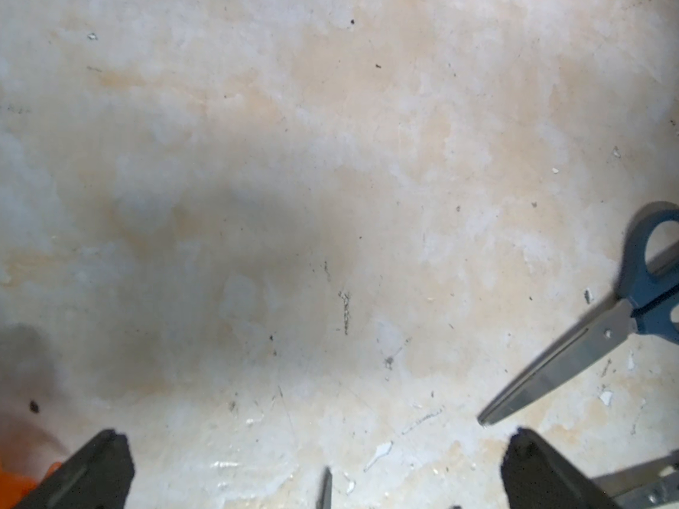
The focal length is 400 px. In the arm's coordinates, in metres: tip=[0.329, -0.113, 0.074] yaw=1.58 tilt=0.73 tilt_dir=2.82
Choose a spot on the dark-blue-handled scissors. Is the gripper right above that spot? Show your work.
Dark-blue-handled scissors: at (651, 294)
Spot straight below the gripper: (281, 400)
Error right in the picture ≈ 0.185 m
Error up in the picture ≈ 0.038 m
Picture right, in the arm's axes = (cos(yaw), sin(yaw)) = (cos(1.58), sin(1.58)) = (-0.009, 1.000)
Picture up, in the arm's axes = (-sin(yaw), cos(yaw)) = (-1.000, -0.009)
Move = error right · picture right + error up · picture up = 0.185 · (-0.009, 1.000) + 0.038 · (-1.000, -0.009) = (-0.040, 0.185) m
Target = tip + move = (0.329, -0.113) + (-0.040, 0.185) = (0.289, 0.072) m
Distance to move = √((-0.040)² + 0.185²) = 0.189 m
Lined up (within 0.02 m)? 0.189 ≥ 0.02, so no
